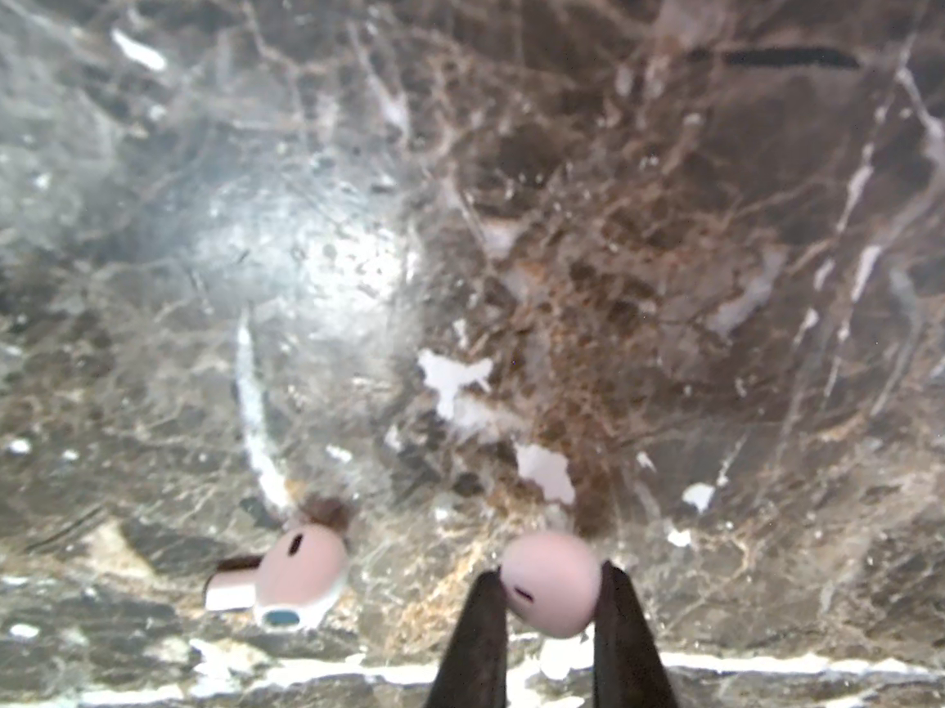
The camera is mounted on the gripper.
I'm about to grab the lilac earbud. How wide is it?
0.016 meters
what's the real distance the marble located at (784,202) to the lilac earbud located at (547,566)
0.061 meters
camera to the lilac earbud distance pls
0.085 meters
Quick one: depth of the marble?
0.077 meters
